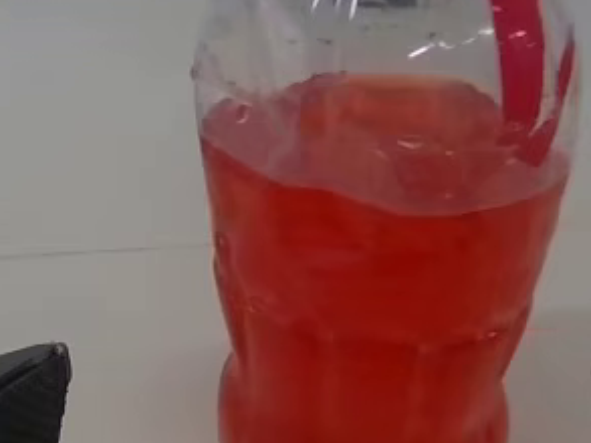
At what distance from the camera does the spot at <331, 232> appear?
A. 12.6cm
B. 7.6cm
A.

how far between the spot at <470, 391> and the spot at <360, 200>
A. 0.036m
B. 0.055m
B.

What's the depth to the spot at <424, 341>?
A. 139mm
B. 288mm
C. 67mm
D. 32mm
A.

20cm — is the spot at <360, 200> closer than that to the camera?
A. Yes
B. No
A.

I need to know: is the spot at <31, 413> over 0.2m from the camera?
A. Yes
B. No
B.

